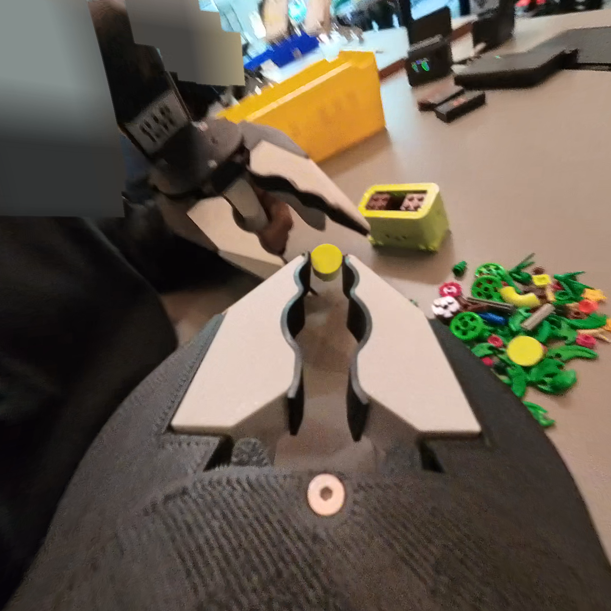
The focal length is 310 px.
the lime box at pixel (407, 221) z distance from camera: 222 millimetres
greater camera distance (the surface at (227, 537), the yellow bin at pixel (318, 104)): the yellow bin at pixel (318, 104)
the surface at (85, 444) observed depth: 212 millimetres
